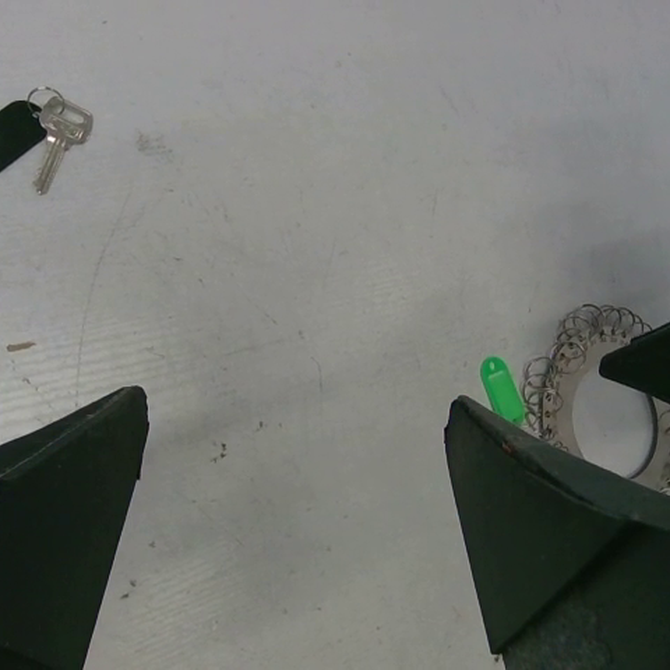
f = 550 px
Am I, at my fingertips, closer than 17 cm to the dark-headed silver key? Yes or no? -> no
Which direction and how far sideways to align the fingertips with the black tag in cm? -> left 15.1 cm
What's the along-axis gap between the gripper tips and the black tag in cm? -> 17.6 cm
